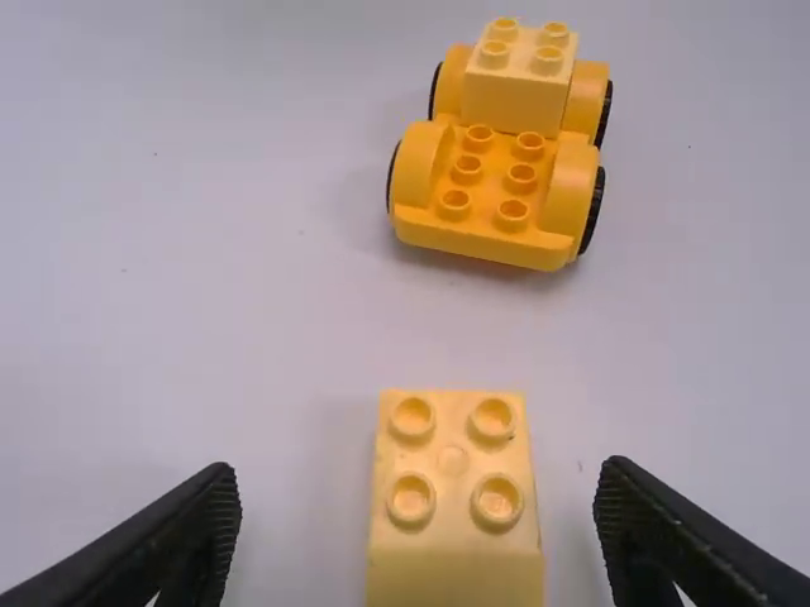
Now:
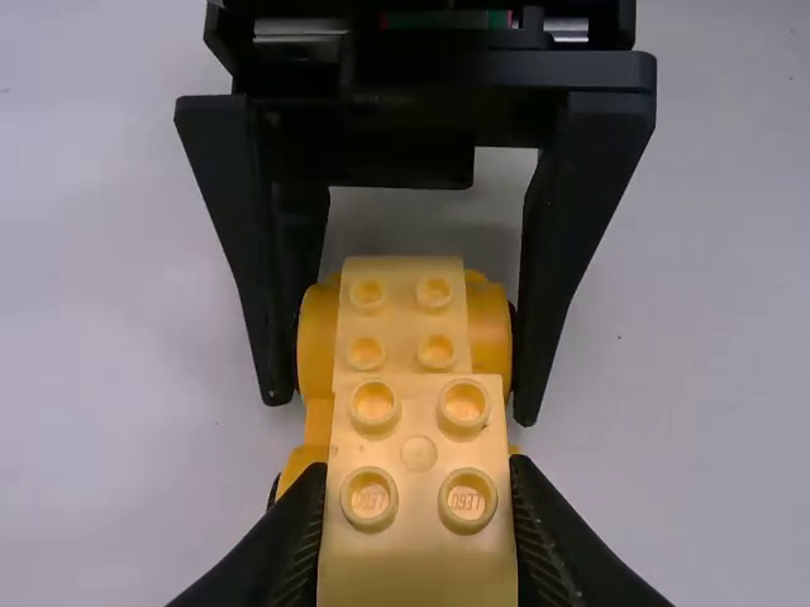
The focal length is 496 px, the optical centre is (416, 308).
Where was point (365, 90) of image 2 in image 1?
out of view
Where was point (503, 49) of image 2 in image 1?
out of view
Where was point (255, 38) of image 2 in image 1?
out of view
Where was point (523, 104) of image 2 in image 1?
out of view
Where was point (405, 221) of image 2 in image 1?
hidden
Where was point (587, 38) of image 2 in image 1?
out of view
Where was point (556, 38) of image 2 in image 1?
out of view
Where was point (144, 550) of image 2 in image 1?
[289, 206]
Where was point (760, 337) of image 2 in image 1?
out of view
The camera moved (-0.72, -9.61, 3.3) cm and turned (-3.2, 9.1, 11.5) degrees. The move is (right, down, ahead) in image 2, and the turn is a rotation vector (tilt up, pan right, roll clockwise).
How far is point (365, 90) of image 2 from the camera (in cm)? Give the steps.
Same point in image 1: out of view, so can't triangulate
Estimated depth ≈ 11.0 cm
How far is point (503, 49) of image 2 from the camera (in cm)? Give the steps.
Same point in image 1: out of view, so can't triangulate
Estimated depth ≈ 10.4 cm
